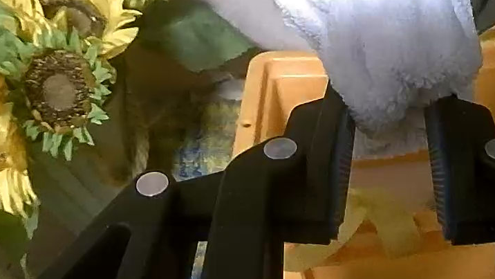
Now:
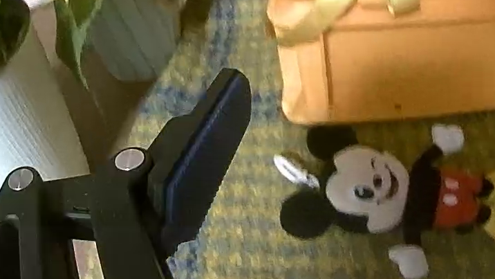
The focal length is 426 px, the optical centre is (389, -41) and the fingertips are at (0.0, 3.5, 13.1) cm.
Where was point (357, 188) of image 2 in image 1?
out of view
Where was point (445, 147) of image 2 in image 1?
out of view
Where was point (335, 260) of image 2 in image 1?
out of view
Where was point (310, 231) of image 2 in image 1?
out of view
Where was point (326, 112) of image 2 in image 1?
out of view
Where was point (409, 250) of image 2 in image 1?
out of view
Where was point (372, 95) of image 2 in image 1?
out of view
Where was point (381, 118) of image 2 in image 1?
out of view
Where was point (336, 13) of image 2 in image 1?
[320, 263]
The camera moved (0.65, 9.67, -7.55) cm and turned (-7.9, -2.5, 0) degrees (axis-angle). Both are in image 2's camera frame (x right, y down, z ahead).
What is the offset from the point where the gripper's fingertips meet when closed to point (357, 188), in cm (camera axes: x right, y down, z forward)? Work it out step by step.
Same point in image 1: out of view, so can't triangulate
Estimated depth ≈ 23.9 cm
Right of the camera ≈ -2.0 cm
Down from the camera ≈ 14.4 cm
From the fingertips = (right, down, depth) - fingertips = (-2.0, 14.4, 23.9) - (0.0, 3.5, 13.1) = (-2.0, 10.9, 10.8) cm
Between the fingers? no
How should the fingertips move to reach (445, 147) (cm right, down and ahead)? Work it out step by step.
Same point in image 1: out of view, so can't triangulate
Estimated depth ≈ 28.5 cm
Right of the camera ≈ 4.0 cm
Down from the camera ≈ 13.6 cm
From the fingertips = (right, down, depth) - fingertips = (4.0, 13.6, 28.5) - (0.0, 3.5, 13.1) = (4.0, 10.1, 15.4) cm
Between the fingers? no
